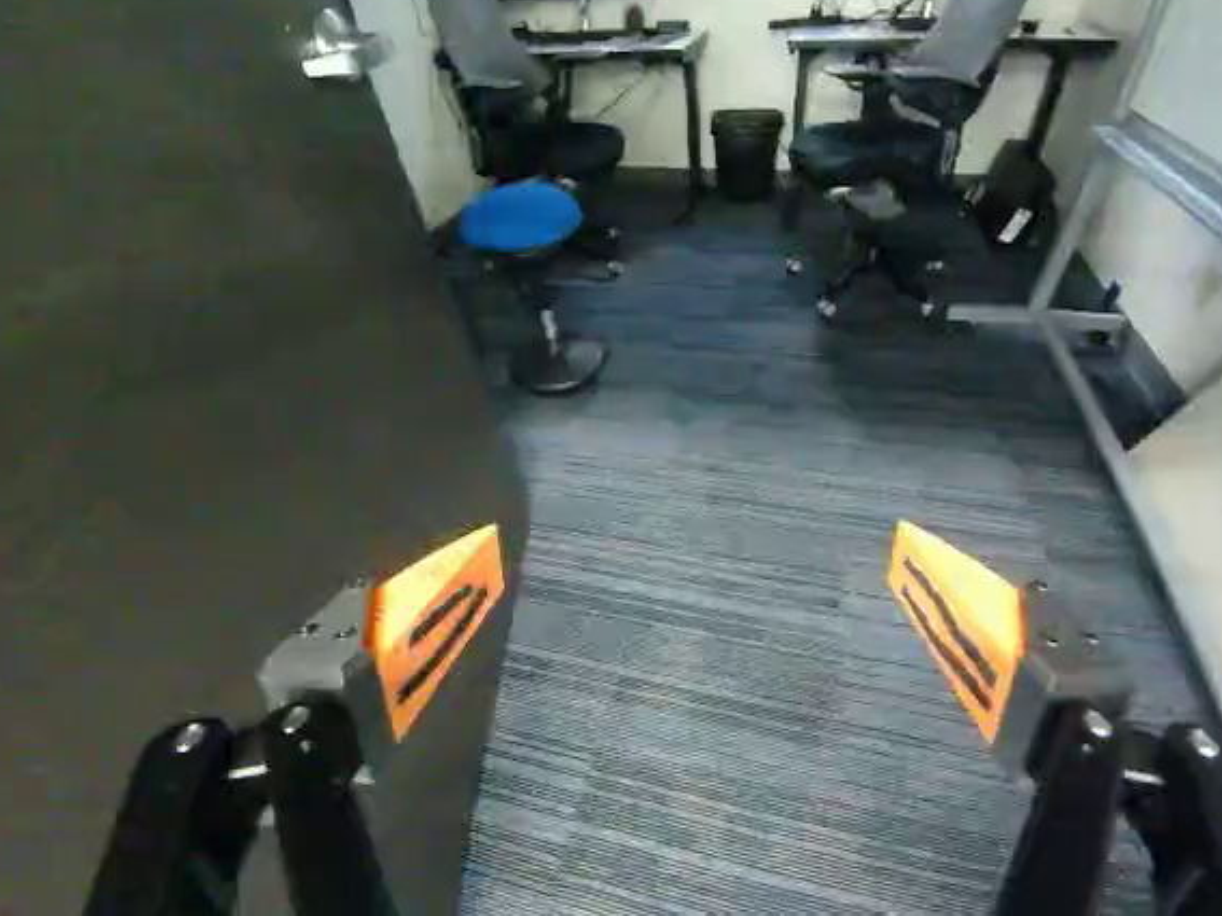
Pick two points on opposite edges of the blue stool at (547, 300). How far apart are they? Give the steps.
Physical span ≈ 59.9 cm
Edge pixels: (507, 186), (579, 387)
Span in the image = sqrt((579 - 507)^2 + (387 - 186)^2) = 214 px
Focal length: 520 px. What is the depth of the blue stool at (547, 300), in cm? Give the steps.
Depth = focal length * physical span / span in the image = 520 * 59.9 / 214 = 145.6 cm
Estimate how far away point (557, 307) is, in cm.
205.9
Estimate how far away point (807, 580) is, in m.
1.150
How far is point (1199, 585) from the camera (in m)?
1.011
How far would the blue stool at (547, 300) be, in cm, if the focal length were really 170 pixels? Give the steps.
Depth = focal length * physical span / span in the image = 170 * 59.9 / 214 = 47.6 cm
